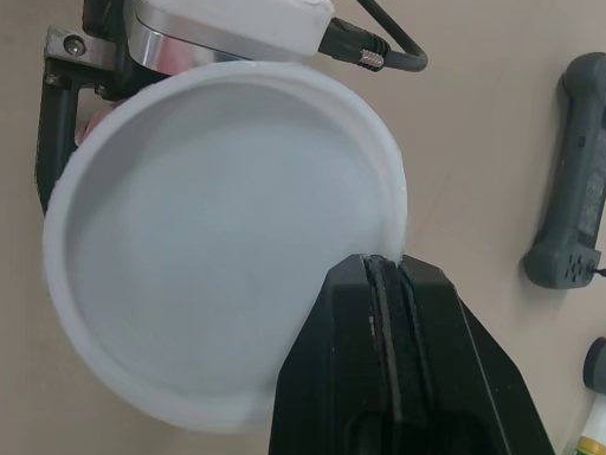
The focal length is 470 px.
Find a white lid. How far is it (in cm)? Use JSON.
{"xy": [204, 211], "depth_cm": 9.9}
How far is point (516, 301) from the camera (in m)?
0.411
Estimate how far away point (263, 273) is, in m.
0.103
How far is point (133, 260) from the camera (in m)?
0.093
